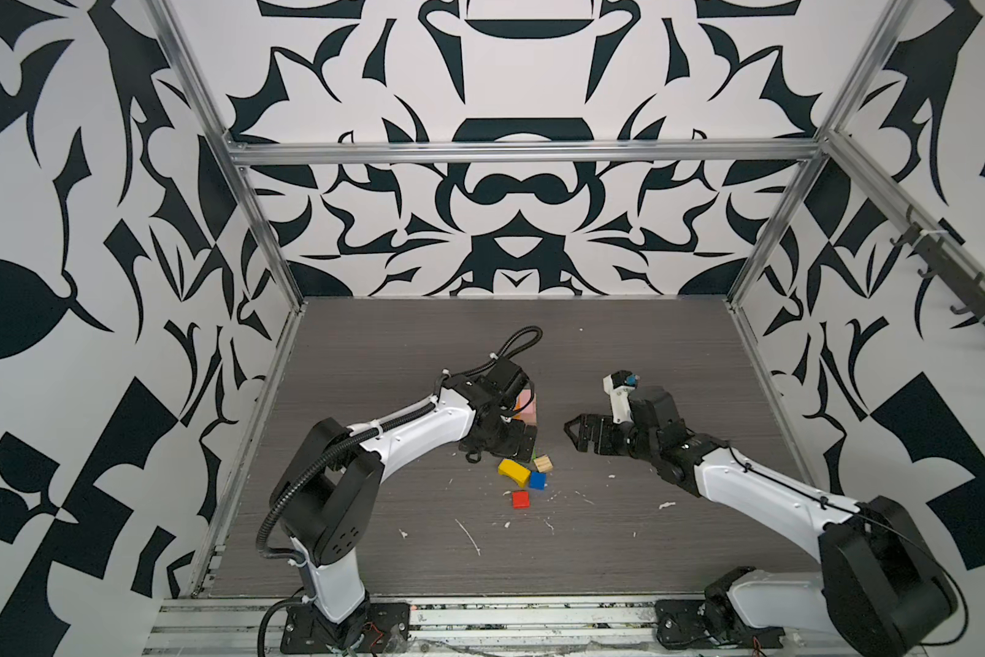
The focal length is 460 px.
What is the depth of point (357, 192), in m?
1.033
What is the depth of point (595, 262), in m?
1.200
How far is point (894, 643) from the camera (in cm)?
41.2
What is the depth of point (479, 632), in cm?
75.8
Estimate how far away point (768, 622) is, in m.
0.596
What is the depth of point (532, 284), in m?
1.250
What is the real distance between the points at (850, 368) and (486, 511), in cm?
74.2
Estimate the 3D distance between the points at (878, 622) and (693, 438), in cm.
28.1
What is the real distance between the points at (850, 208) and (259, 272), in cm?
127.5
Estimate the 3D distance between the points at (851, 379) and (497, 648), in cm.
80.2
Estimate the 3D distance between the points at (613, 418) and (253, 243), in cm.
90.6
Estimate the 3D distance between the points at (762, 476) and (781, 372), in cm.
65.7
